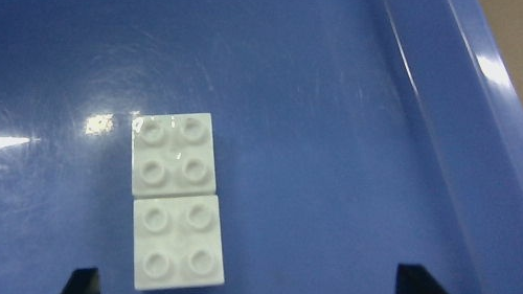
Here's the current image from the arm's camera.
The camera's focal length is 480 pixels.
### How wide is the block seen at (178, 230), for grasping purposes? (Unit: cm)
3.1

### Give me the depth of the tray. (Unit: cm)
23.9

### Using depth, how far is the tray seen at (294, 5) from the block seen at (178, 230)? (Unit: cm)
12.5

